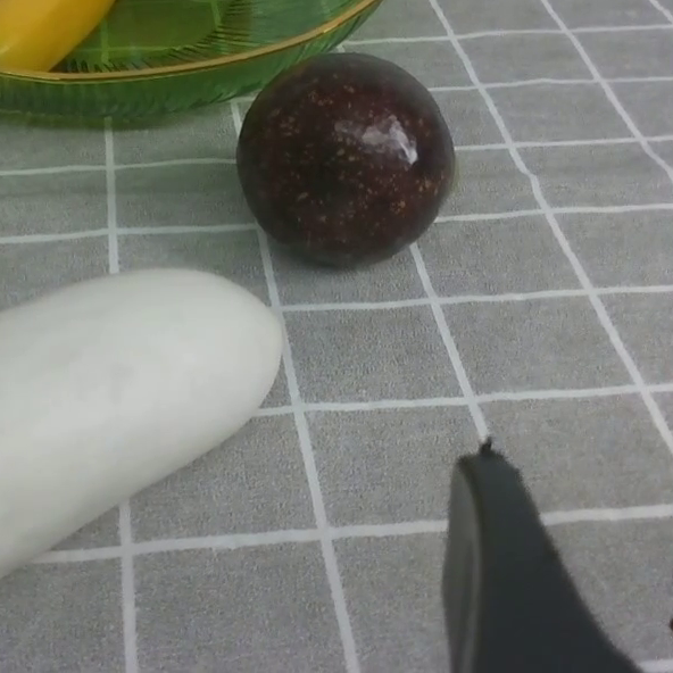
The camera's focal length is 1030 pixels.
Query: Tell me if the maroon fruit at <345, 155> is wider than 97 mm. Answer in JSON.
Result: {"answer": false}
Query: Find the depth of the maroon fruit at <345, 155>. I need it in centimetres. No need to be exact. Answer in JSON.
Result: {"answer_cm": 29}
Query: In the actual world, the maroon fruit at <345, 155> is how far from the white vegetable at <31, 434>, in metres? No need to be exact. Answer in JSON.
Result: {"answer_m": 0.13}
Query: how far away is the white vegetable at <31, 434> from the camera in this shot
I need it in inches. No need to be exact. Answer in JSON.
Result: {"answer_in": 9}
